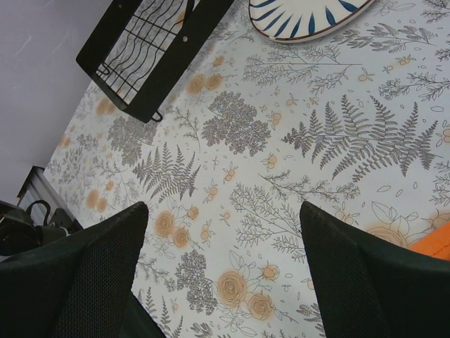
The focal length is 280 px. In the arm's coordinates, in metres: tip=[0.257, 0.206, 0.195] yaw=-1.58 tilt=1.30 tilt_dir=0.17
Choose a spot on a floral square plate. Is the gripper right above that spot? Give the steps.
Floral square plate: at (282, 20)
Going straight down, the gripper lands at: (318, 244)
Offset right in the picture ≈ -0.008 m
Offset up in the picture ≈ 0.310 m
Picture right, in the arm's axes = (cos(yaw), sin(yaw)) = (cos(-1.58), sin(-1.58)) = (-0.009, -1.000)
Picture up, in the arm's axes = (-sin(yaw), cos(yaw)) = (1.000, -0.009)
Move = offset right × picture right + offset up × picture up = -0.008 × (-0.009, -1.000) + 0.310 × (1.000, -0.009) = (0.310, 0.005) m
Goal = tip + move = (0.257, 0.206) + (0.310, 0.005) = (0.567, 0.211) m
Length of the move = √(0.310² + 0.005²) = 0.310 m
Lined up (within 0.02 m)? 0.310 ≥ 0.02, so no
